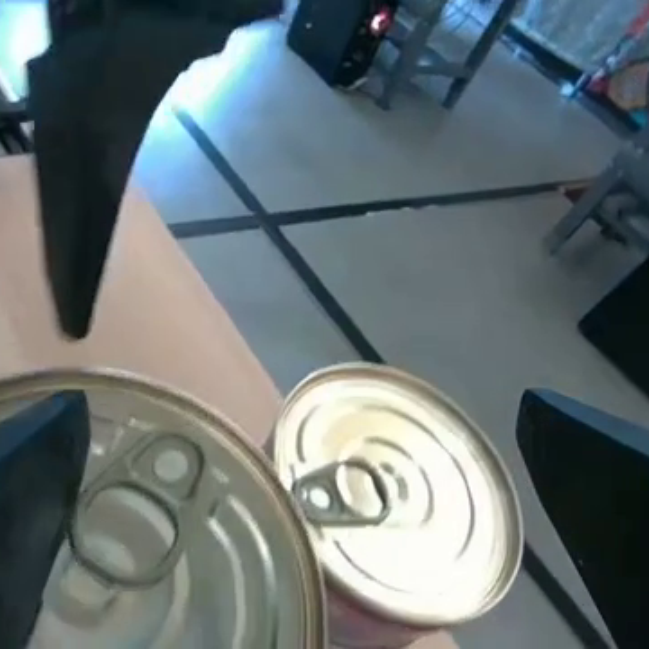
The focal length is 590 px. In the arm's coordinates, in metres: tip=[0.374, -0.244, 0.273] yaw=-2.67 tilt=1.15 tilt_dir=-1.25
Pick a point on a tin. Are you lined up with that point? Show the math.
Tin: pixel (392, 467)
Where the gripper would land if it went straight down: (155, 637)
Gap right in the image ~ 0.054 m
Gap up in the image ~ 0.033 m
Image right, in the arm's axes = (cos(yaw), sin(yaw)) = (cos(-2.67), sin(-2.67)) = (-0.891, -0.454)
Image up, in the arm's axes = (-sin(yaw), cos(yaw)) = (0.454, -0.891)
Move = gap right * image right + gap up * image up = 0.054 * (-0.891, -0.454) + 0.033 * (0.454, -0.891) = (-0.033, -0.054) m
Target = tip + move = (0.374, -0.244) + (-0.033, -0.054) = (0.341, -0.298) m
Length of the move = sqrt((-0.033)**2 + (-0.054)**2) = 0.063 m
Lined up (within 0.02 m)? 0.063 >= 0.02, so no
